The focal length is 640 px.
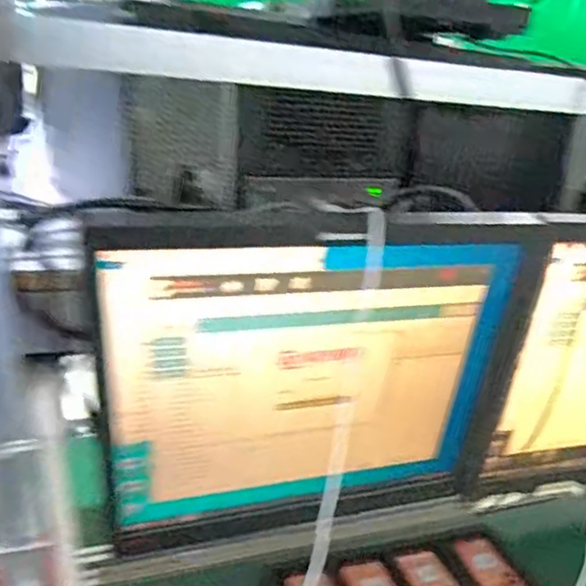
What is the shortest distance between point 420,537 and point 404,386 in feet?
2.259

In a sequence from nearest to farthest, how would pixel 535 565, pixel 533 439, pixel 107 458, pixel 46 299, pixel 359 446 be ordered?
pixel 46 299 < pixel 107 458 < pixel 359 446 < pixel 533 439 < pixel 535 565

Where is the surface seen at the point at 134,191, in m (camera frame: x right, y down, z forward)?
(-0.123, -0.075, 0.538)

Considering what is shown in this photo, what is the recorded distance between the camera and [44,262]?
0.482m

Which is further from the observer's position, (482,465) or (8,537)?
(482,465)

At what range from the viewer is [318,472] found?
594mm

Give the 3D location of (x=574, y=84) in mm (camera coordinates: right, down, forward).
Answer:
(221, -158, 519)

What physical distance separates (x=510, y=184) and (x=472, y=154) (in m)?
0.065

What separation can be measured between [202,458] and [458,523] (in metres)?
0.771

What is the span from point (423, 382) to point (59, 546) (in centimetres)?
35.1

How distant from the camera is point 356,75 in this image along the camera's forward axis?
47.3 cm

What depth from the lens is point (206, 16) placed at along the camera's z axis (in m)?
0.534

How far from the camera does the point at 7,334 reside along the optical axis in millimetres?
477

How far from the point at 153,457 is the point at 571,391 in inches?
16.69

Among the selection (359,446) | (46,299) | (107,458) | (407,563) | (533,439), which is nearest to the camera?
(46,299)

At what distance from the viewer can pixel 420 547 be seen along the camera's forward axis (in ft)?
3.760

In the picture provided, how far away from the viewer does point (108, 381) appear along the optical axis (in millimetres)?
485

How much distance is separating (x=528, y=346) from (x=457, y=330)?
0.091 meters

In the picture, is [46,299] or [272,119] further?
[272,119]

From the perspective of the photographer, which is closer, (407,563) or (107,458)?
(107,458)

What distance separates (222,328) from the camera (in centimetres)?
50.5

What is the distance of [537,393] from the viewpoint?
0.632 meters

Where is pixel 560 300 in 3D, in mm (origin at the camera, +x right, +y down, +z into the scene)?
(250, 9, 589)
